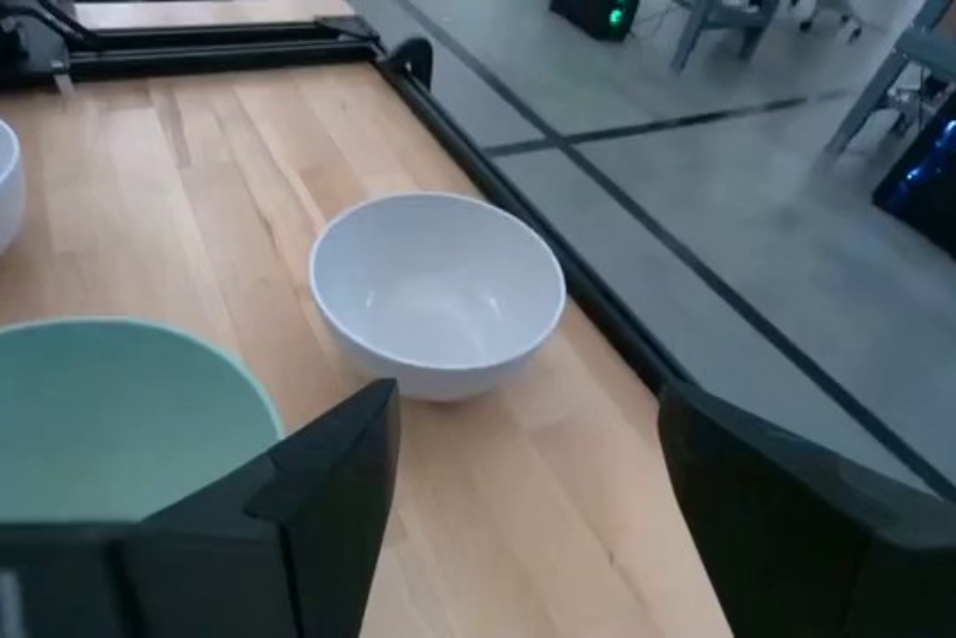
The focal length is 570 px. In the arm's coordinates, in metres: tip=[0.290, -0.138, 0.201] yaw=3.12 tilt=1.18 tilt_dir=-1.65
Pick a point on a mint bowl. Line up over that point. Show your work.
Mint bowl: pixel (71, 417)
Where the gripper would land: below the picture
Offset right in the picture ≈ -0.167 m
Offset up in the picture ≈ 0.086 m
Picture right, in the arm's axes = (cos(yaw), sin(yaw)) = (cos(3.12), sin(3.12)) = (-1.000, 0.022)
Picture up, in the arm's axes = (-sin(yaw), cos(yaw)) = (-0.022, -1.000)
Move = offset right · picture right + offset up · picture up = -0.167 · (-1.000, 0.022) + 0.086 · (-0.022, -1.000) = (0.165, -0.090) m
Target = tip + move = (0.290, -0.138) + (0.165, -0.090) = (0.455, -0.228) m
Length of the move = √(0.165² + (-0.090)²) = 0.188 m
Lined up before the move (within 0.02 m)? 0.188 ≥ 0.02, so no
